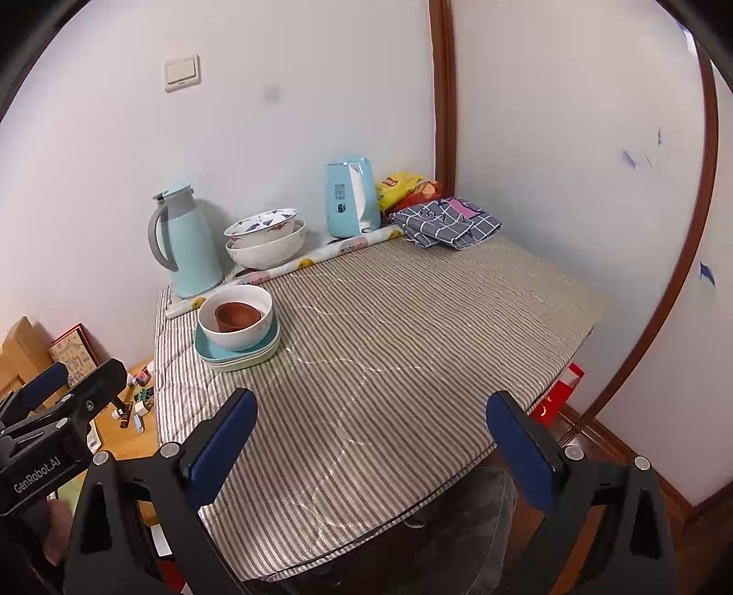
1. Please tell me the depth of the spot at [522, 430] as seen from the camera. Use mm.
80mm
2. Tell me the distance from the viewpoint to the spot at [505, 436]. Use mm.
89mm
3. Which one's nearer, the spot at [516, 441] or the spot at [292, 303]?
The spot at [516, 441]
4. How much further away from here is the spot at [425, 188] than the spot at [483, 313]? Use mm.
273mm
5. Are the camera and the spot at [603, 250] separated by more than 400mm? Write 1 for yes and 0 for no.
1
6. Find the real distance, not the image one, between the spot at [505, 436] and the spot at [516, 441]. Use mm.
7mm
